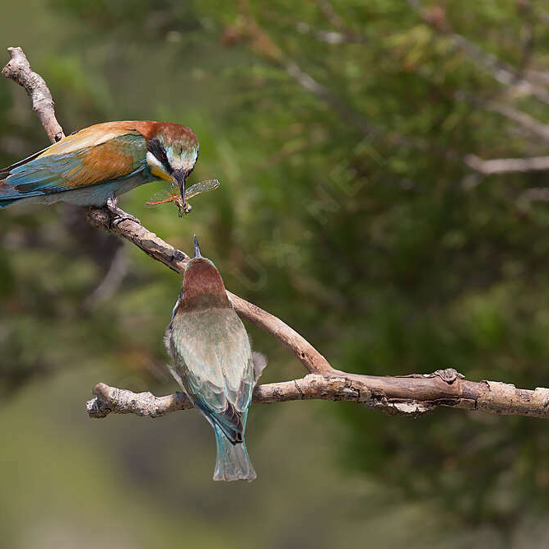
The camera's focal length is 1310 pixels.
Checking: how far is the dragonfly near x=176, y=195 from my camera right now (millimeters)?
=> It's roughly 1000 mm from the lens.
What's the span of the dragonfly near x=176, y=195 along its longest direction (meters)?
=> Around 0.058 m, longest side.
